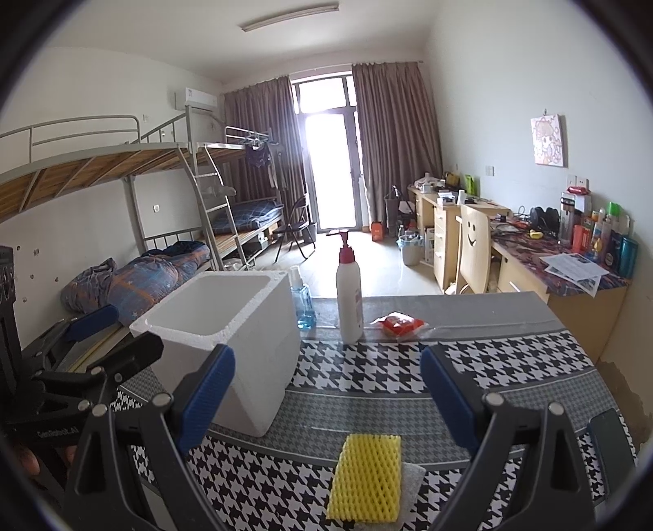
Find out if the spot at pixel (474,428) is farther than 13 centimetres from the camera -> No
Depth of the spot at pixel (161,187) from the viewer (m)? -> About 2.377 metres
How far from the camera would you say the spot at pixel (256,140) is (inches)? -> About 107.5 inches
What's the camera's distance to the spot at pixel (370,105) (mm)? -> About 3017 millimetres
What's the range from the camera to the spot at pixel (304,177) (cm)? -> About 362.9 centimetres
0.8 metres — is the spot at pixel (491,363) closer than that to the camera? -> Yes
